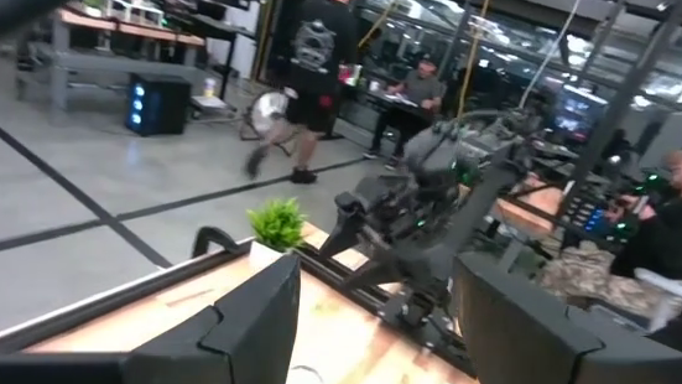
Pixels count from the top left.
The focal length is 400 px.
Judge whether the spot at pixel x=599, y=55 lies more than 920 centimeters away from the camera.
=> Nope
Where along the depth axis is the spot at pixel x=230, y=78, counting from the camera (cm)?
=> 549.1 centimeters
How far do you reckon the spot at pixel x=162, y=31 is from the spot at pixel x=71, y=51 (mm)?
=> 765 millimeters
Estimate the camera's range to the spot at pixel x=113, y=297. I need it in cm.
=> 64.9 centimeters
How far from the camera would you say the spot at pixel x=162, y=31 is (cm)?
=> 366.0 centimeters
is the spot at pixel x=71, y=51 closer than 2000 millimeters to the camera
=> Nope
